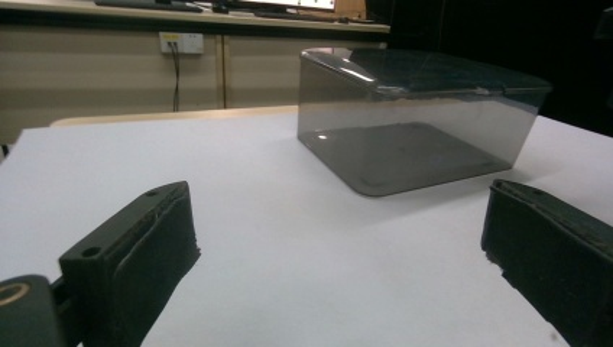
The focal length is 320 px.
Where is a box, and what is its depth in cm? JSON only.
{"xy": [412, 126], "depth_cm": 26.2}
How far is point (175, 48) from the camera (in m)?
1.292
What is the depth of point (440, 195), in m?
0.299
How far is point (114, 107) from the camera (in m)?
1.321
